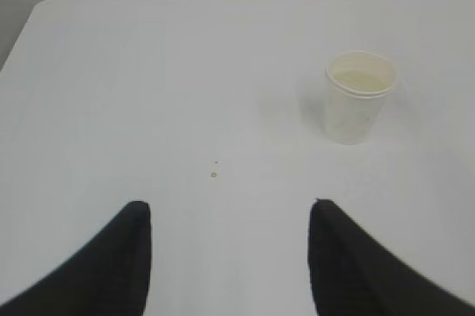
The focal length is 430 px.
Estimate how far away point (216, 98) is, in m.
0.549
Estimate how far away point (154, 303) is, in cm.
36.5
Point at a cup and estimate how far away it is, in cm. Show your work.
Location: (361, 76)
Edges: (330, 137), (371, 53)
Size in the image = √((371 - 330)² + (137 - 53)²) = 93 px
Physical size ≈ 10.3 cm
Depth = focal length × physical size / size in the image = 430 × 10.3 / 93 = 47.6 cm
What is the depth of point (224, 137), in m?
0.501
